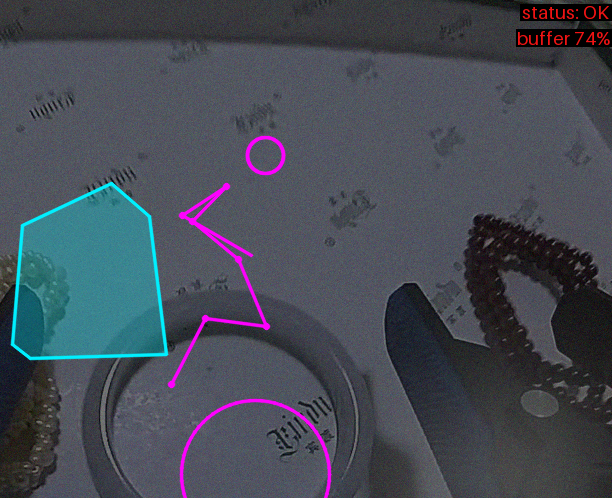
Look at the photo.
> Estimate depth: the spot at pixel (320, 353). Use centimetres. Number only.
14.1
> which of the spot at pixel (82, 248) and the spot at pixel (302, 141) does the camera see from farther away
spot at pixel (302, 141)
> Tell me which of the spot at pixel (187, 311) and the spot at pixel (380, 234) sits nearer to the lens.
spot at pixel (187, 311)
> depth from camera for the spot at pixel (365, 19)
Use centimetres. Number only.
21.8
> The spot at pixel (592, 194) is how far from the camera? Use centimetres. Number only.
21.5
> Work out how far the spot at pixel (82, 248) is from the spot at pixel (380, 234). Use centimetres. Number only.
9.1
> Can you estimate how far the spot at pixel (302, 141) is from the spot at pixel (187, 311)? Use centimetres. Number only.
7.9
